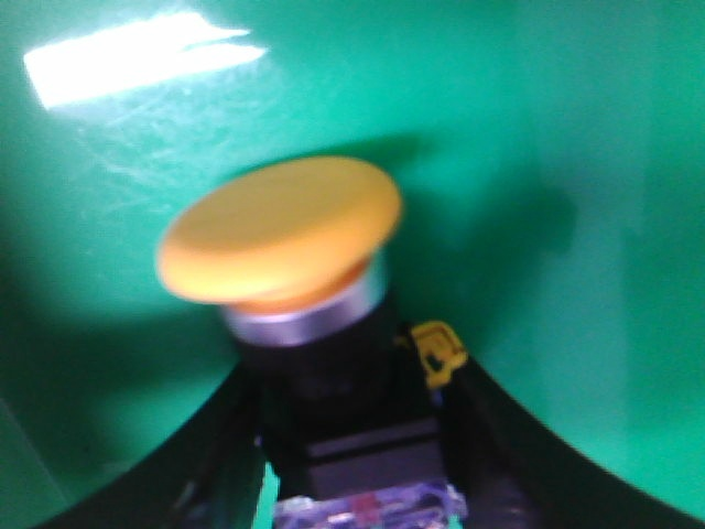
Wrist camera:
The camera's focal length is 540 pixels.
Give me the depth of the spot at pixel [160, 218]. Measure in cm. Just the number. 10.4
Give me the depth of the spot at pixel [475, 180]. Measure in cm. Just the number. 10.6
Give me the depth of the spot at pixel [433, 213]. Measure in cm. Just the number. 10.9
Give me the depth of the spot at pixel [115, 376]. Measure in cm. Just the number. 11.9
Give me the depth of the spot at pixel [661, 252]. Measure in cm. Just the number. 11.7
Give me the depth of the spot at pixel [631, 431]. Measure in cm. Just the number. 14.1
